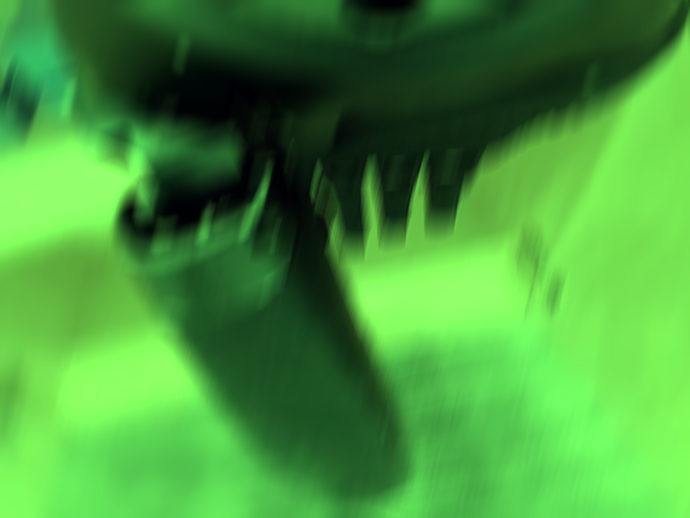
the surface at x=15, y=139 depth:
13.8 in.
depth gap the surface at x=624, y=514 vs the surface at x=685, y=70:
8.8 in.
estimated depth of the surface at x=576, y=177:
12.5 in.
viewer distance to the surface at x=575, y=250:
14.2 in.
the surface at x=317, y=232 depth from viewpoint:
2.7 in.
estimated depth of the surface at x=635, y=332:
13.1 in.
